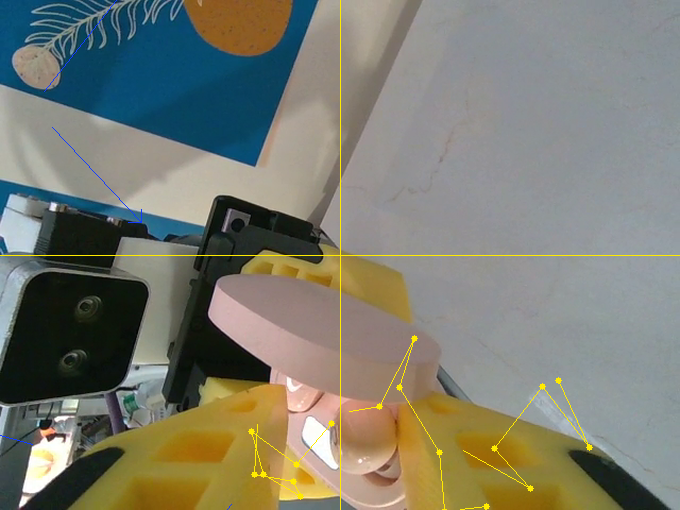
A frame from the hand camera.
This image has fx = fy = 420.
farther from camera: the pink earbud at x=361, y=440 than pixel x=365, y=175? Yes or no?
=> No.
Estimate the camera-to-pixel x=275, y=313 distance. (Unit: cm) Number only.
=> 8.8
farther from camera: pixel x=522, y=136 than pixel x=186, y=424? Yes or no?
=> Yes.
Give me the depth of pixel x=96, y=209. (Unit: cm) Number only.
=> 62.4
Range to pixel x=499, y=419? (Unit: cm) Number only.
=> 7.3
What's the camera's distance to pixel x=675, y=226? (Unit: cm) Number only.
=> 30.5
